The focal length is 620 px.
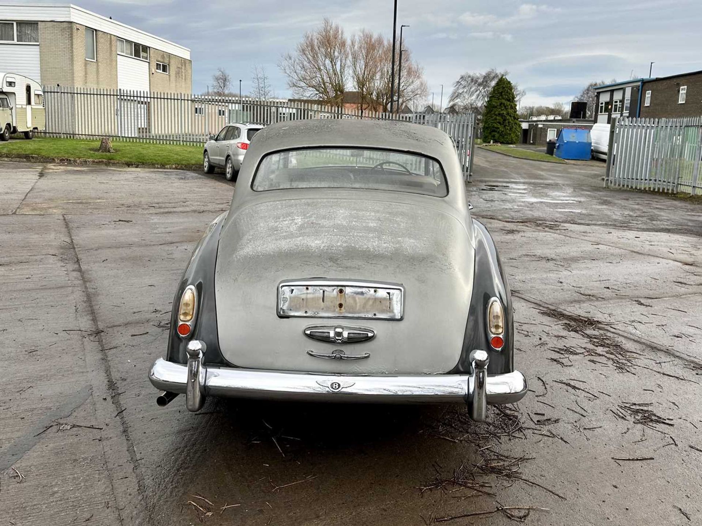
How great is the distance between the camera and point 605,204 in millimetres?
16484

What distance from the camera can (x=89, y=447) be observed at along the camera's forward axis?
320 centimetres

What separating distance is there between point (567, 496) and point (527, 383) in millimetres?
1202

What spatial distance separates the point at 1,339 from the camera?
4.68 metres

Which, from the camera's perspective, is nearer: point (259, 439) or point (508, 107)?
point (259, 439)

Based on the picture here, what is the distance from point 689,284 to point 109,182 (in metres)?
13.5

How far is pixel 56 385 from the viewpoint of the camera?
154 inches

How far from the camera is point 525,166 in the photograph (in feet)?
101

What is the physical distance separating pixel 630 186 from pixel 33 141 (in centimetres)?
2250

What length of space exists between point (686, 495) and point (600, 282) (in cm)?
456

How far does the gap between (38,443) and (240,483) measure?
3.70 ft

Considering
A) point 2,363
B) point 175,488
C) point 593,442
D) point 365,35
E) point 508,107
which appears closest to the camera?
point 175,488

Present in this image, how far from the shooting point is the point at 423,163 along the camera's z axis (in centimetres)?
425

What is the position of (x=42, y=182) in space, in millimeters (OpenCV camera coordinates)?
(-7414, -1929, 14977)

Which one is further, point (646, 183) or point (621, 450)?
point (646, 183)

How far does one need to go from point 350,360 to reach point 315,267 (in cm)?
48

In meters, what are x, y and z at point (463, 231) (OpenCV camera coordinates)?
(0.65, -0.19, 3.62)

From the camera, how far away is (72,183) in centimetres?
1515

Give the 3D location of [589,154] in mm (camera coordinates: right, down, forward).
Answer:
(15426, -7020, 40344)

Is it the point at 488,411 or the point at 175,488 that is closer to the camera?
the point at 175,488

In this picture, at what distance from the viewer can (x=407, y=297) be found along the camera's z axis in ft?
9.87

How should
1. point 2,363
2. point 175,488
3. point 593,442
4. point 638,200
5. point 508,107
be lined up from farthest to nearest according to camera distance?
point 508,107 → point 638,200 → point 2,363 → point 593,442 → point 175,488

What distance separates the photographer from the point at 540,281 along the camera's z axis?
7176 mm
